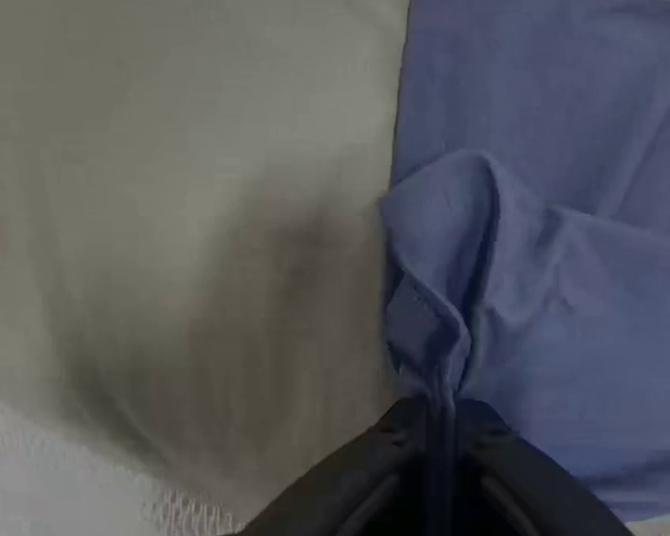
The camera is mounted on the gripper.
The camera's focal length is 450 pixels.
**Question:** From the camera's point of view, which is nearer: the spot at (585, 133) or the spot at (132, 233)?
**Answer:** spot at (132, 233)

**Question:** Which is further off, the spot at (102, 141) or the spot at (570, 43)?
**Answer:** spot at (570, 43)

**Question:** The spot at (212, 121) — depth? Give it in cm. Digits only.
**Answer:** 17.8

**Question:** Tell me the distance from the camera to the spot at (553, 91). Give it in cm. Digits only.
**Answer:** 19.6

